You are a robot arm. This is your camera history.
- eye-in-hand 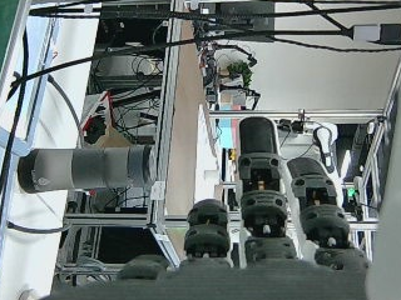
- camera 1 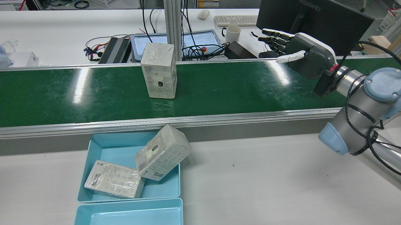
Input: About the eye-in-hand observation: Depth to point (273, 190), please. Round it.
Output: 23 centimeters
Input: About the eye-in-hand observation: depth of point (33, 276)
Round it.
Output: 107 centimeters
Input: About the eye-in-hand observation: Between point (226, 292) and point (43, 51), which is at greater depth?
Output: point (43, 51)
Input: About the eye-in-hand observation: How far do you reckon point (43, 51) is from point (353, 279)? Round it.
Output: 89 centimeters
